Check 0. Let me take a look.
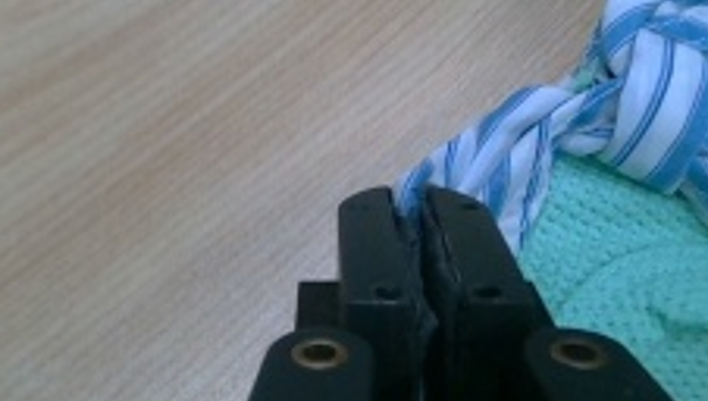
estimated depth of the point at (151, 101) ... 0.140 meters
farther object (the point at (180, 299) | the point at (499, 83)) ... the point at (499, 83)
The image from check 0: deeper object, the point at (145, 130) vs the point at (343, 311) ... the point at (145, 130)
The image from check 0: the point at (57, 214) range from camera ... 0.129 meters
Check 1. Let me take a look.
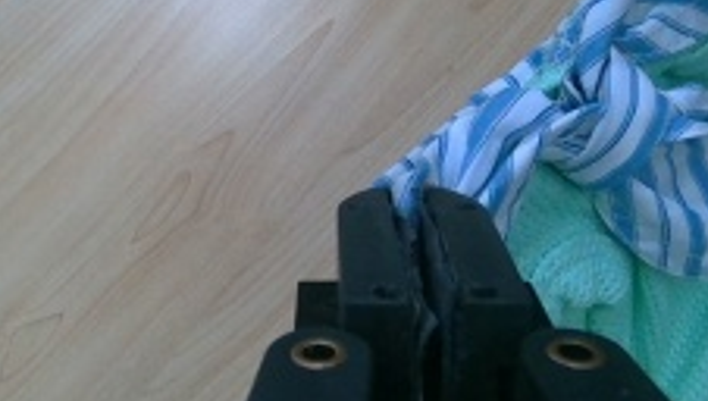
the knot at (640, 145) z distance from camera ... 0.110 meters
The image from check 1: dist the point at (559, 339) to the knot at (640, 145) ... 0.051 meters
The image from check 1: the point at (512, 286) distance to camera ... 0.076 meters
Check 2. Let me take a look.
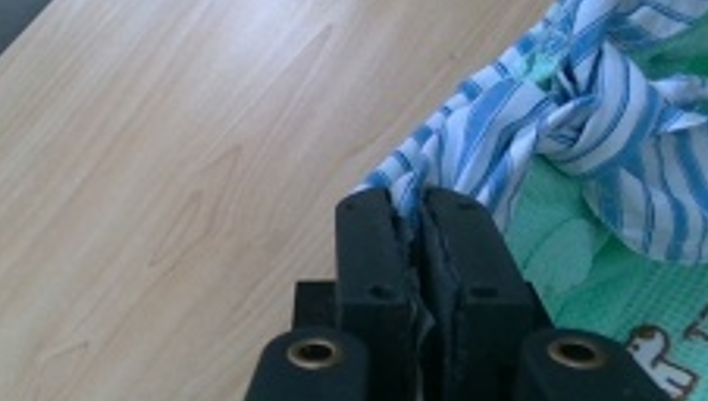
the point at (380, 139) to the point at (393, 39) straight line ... 0.052 meters
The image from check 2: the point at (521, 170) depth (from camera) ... 0.100 meters
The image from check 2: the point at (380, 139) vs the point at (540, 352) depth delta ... 0.196 meters
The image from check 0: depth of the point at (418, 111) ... 0.142 meters
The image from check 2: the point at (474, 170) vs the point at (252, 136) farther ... the point at (252, 136)
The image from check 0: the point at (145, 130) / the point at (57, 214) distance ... 0.024 meters
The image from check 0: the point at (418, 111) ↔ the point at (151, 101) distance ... 0.055 meters
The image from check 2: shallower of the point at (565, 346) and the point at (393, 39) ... the point at (565, 346)
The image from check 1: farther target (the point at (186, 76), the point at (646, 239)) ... the point at (186, 76)
